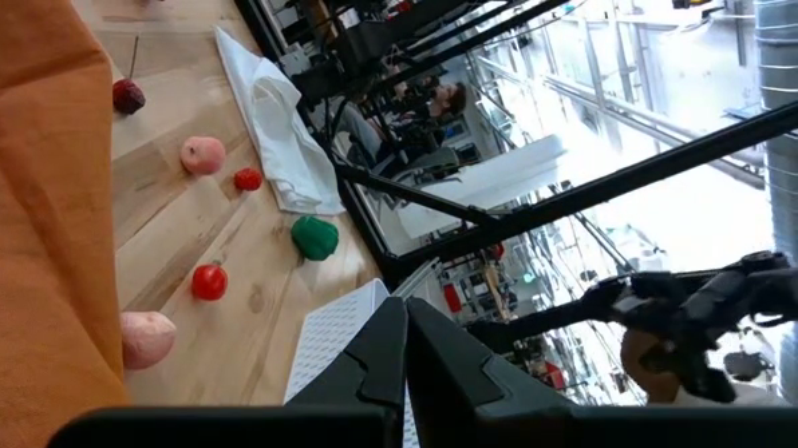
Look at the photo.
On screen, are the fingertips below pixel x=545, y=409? No
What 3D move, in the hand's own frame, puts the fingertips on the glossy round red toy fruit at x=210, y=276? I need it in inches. Left by 4.9in, down by 2.7in and forward by 7.1in
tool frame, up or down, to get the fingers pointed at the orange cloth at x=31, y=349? Down
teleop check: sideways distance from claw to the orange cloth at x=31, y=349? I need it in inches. Left by 5.3in
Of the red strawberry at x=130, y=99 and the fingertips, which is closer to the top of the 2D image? The red strawberry at x=130, y=99
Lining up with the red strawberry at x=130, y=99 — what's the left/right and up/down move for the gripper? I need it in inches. Left by 6.9in and up by 1.9in
